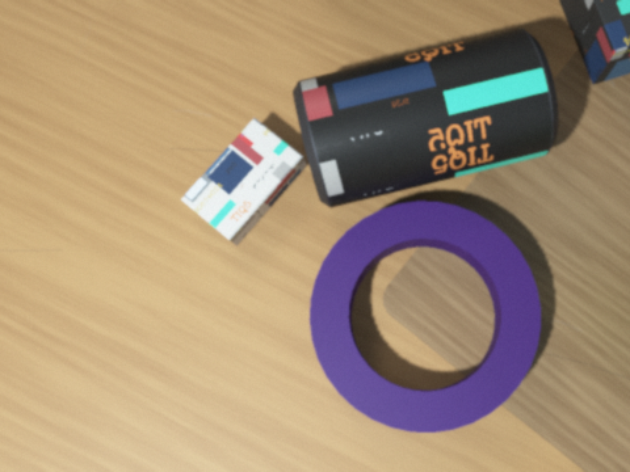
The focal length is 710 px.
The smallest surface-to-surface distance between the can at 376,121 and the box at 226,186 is 0.004 m.
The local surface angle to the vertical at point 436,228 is 90°.
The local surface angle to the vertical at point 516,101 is 67°.
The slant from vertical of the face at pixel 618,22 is 90°.
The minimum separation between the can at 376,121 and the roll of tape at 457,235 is 0.006 m.
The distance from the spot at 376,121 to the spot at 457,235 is 0.074 m.
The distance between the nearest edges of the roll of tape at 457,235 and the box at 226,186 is 0.045 m.
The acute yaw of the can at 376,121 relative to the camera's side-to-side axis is 13°.
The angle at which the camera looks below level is 77°.
